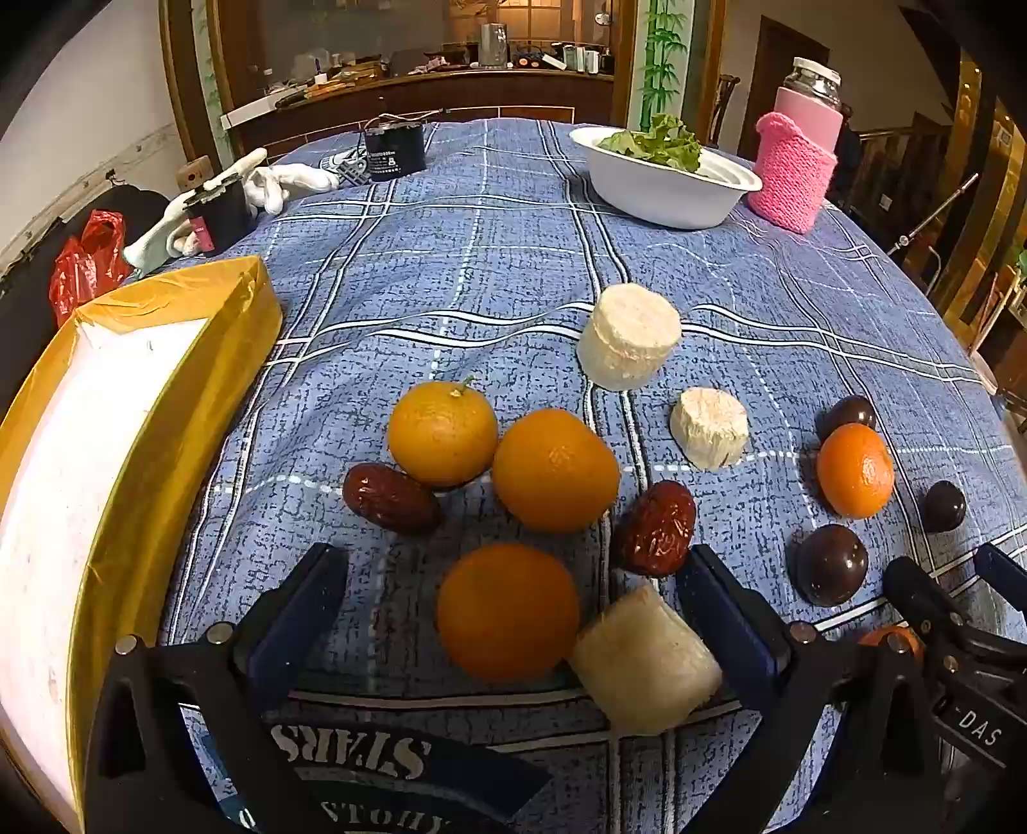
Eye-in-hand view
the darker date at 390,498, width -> The darker date at 390,498: about 0.017 m.
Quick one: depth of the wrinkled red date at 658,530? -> That's 0.103 m.
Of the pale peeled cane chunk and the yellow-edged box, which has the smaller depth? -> That would be the pale peeled cane chunk.
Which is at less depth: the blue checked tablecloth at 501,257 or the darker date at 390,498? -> The darker date is closer to the camera.
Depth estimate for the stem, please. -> I'd say 0.117 m.
